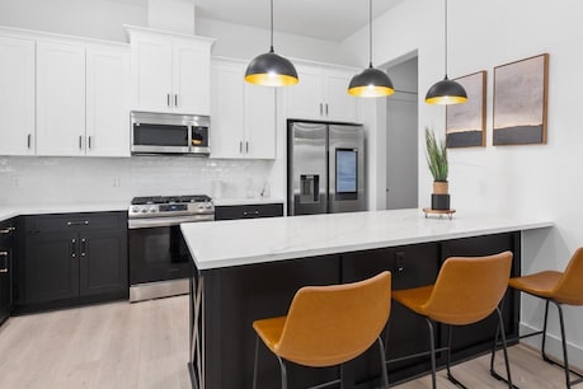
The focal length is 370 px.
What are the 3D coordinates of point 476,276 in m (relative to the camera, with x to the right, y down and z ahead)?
(0.89, 0.39, 1.68)

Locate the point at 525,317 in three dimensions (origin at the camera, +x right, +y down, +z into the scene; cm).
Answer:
(183, 95, 271)

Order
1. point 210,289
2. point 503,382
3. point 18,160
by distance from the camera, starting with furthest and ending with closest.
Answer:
point 18,160
point 503,382
point 210,289

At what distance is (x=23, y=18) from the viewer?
403cm

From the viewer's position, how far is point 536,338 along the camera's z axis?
2.59m

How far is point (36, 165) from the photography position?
4154mm

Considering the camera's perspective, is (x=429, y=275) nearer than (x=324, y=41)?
Yes

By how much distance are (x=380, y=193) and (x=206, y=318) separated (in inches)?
132

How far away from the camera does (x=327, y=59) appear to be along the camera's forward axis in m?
5.24

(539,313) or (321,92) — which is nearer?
(539,313)

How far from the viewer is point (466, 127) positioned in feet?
10.1

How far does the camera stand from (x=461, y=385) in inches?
86.3

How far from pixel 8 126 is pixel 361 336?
3.92 m

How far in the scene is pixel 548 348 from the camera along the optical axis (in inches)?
98.3

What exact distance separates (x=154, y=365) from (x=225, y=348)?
41.3 inches

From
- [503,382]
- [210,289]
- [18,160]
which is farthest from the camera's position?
[18,160]

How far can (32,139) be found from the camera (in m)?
3.85

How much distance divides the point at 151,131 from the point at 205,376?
2929 millimetres

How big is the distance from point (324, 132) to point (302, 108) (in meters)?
0.43

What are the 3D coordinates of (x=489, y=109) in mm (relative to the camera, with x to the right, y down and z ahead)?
(1671, -712, 2864)

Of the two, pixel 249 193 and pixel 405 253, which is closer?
pixel 405 253

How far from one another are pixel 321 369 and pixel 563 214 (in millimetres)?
1931

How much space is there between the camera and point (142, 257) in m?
3.87
